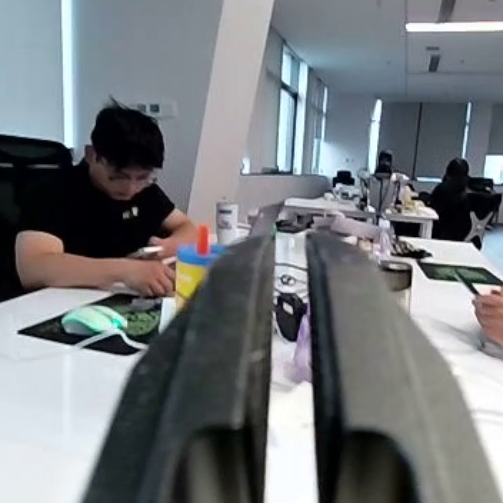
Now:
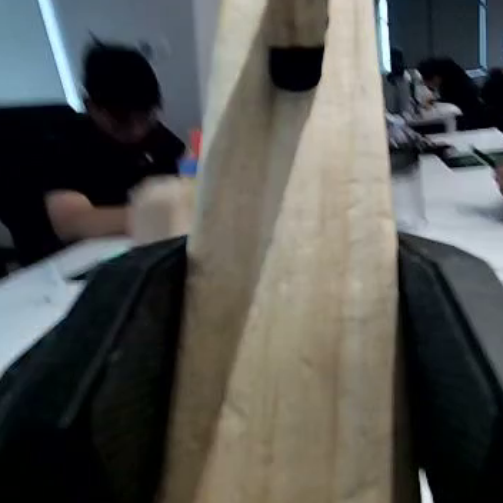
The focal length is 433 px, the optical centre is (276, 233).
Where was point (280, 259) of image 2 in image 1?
out of view
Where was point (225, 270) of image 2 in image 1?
moved
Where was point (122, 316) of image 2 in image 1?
on the gripper
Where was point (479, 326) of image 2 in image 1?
on the gripper
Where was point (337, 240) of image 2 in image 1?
out of view
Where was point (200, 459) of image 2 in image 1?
out of view
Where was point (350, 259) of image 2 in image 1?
out of view
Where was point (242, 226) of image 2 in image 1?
out of view
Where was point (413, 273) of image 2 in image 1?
on the gripper
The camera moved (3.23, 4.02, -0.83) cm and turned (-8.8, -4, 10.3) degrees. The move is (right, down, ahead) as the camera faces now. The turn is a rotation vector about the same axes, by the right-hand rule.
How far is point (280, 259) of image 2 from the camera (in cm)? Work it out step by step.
Match in image 1: out of view, so can't triangulate
Depth by eye ≈ 8.0 cm
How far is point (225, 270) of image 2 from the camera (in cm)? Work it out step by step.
Match in image 1: it moved, so can't triangulate
Depth by eye ≈ 8.2 cm
